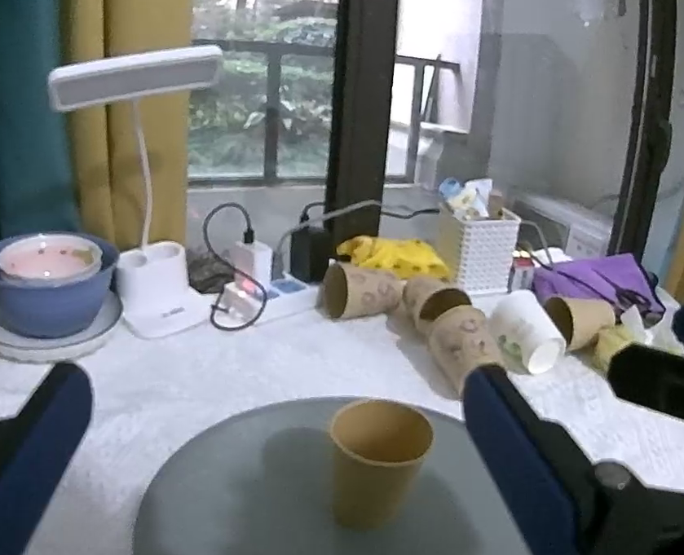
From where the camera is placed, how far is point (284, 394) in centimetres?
48.2

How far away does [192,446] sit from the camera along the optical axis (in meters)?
0.39

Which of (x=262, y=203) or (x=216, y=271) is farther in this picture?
(x=262, y=203)

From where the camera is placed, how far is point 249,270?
602 mm

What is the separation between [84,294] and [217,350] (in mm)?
157

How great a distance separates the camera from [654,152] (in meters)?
1.07

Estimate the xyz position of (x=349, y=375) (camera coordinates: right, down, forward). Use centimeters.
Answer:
(0.9, 10.4, 52.5)

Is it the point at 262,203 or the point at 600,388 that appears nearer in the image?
the point at 600,388

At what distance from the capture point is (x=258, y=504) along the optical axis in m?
0.34

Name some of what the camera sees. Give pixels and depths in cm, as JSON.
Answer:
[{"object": "plain brown paper cup", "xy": [379, 471], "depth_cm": 29.5}]

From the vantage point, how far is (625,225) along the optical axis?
3.809 ft

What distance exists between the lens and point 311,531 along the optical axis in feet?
1.06

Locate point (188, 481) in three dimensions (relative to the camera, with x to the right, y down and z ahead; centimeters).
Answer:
(-11.3, 16.0, 35.1)

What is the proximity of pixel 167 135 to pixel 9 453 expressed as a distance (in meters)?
0.52

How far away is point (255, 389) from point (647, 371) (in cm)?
39.9

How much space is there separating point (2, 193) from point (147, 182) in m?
0.20

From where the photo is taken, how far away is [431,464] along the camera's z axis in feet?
1.32

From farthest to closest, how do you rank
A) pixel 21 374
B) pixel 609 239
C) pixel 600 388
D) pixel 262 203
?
pixel 609 239 > pixel 262 203 > pixel 600 388 > pixel 21 374
